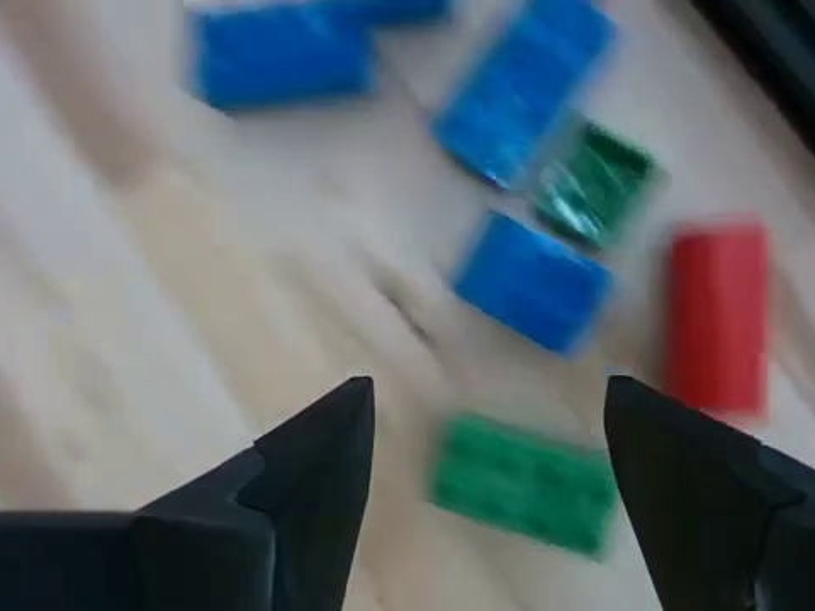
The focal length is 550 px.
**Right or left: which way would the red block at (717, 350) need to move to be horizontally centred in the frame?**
left

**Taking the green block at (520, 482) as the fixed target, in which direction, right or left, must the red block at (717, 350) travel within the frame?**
left

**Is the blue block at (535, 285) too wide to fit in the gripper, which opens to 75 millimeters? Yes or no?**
No.

